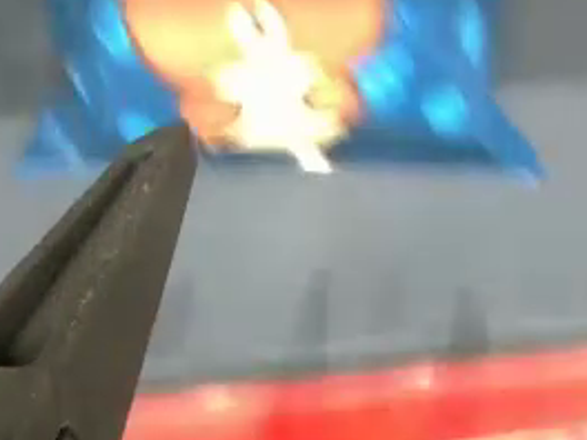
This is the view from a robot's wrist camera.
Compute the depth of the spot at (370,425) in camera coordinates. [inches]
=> 9.8 in.
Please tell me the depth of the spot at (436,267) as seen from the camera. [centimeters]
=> 25.7 cm.
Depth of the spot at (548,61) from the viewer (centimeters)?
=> 31.5 cm.
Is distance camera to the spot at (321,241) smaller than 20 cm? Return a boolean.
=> False
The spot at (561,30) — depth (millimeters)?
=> 327 mm.
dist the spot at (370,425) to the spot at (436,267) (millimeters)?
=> 58 mm.
